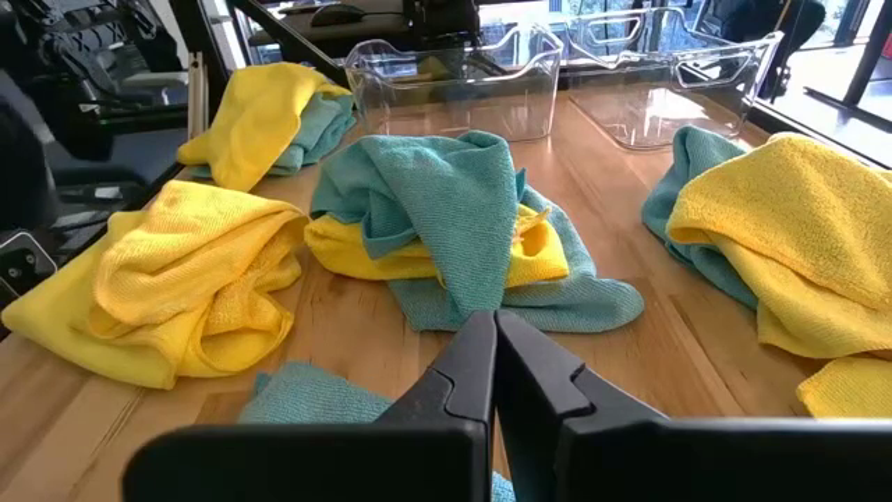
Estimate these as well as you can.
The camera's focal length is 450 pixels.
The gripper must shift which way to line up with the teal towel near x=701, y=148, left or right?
Right.

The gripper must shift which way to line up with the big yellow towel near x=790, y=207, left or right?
Right.

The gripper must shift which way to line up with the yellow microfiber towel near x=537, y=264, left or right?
Right.

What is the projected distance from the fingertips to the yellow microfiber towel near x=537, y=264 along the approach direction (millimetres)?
165 mm.

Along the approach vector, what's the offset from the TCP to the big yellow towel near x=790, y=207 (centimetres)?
19.2 cm.

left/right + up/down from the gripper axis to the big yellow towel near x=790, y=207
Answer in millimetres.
Right by 210 mm, down by 21 mm.

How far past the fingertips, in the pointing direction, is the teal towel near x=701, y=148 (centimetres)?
28.6 cm.

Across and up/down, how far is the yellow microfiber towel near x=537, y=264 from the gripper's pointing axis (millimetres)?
Right by 40 mm, down by 51 mm.

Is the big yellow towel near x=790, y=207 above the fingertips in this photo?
Yes.

